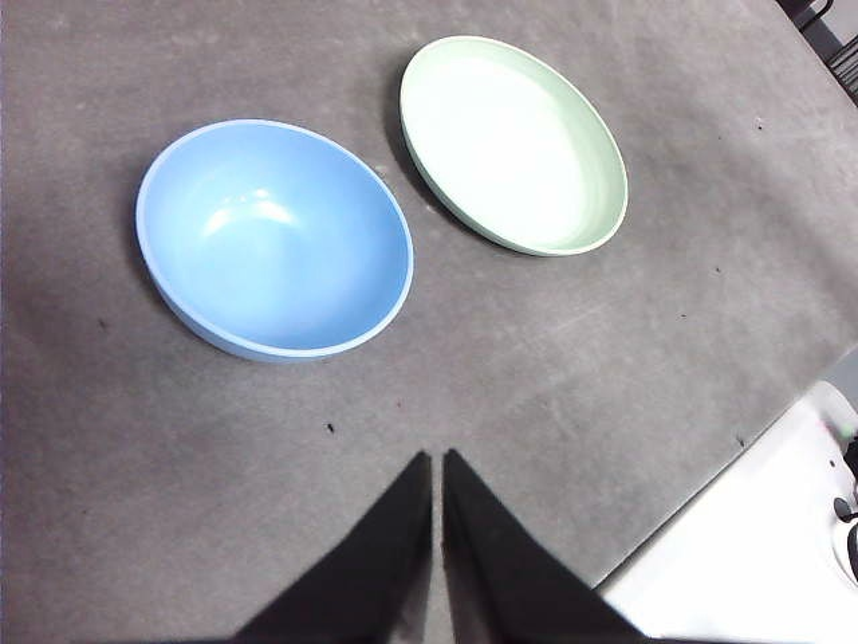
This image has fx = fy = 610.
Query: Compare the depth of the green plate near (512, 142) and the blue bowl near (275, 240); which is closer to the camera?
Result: The blue bowl
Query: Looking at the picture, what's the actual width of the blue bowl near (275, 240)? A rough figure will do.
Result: 5 in
